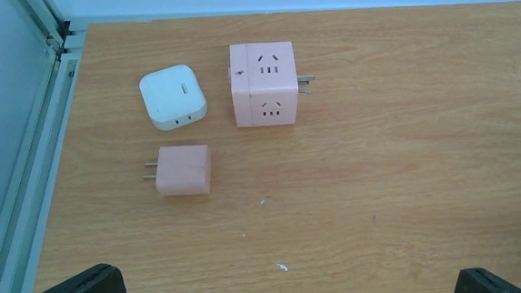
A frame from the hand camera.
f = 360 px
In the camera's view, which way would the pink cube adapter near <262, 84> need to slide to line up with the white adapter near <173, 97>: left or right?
left
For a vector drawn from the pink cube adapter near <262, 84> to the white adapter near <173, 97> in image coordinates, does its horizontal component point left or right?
left
